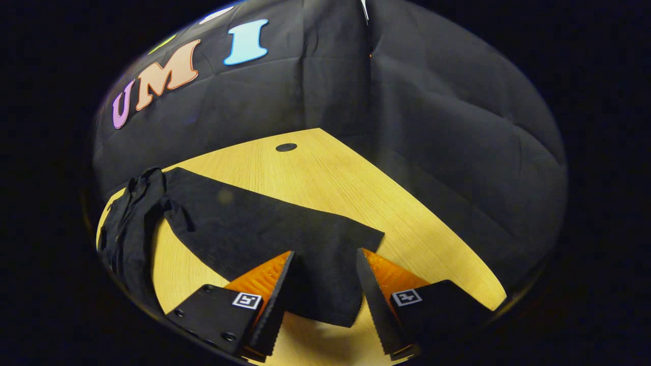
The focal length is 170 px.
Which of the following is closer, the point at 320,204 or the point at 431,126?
the point at 320,204

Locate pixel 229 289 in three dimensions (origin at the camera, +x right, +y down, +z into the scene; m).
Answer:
(-0.053, 0.058, 0.070)

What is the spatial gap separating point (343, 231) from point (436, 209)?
58.5 centimetres

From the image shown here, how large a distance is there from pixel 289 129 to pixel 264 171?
0.330m

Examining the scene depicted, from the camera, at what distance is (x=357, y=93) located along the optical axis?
1.775ft

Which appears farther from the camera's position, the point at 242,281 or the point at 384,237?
the point at 384,237

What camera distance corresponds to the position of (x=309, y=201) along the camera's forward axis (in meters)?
0.238

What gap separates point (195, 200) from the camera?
236 millimetres

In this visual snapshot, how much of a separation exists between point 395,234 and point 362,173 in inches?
5.89

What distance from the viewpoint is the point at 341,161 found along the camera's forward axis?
33.1cm

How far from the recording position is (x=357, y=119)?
62.1cm

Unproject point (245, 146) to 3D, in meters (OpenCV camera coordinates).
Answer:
(-0.229, -0.176, 0.439)

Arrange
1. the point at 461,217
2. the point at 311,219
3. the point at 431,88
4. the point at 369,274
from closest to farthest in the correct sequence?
1. the point at 369,274
2. the point at 311,219
3. the point at 431,88
4. the point at 461,217

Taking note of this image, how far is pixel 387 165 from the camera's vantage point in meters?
0.705

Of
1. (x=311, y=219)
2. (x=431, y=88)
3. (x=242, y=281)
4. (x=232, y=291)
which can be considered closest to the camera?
(x=232, y=291)

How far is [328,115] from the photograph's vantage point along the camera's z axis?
0.567 meters

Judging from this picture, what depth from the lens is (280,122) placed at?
1.740 ft

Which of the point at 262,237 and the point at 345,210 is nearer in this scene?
the point at 262,237

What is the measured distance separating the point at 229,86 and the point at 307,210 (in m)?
0.574

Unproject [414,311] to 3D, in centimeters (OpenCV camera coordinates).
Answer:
(4.3, 6.0, 5.2)

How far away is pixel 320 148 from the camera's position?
39.0cm

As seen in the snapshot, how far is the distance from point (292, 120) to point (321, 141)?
212 millimetres

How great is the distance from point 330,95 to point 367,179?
466 millimetres
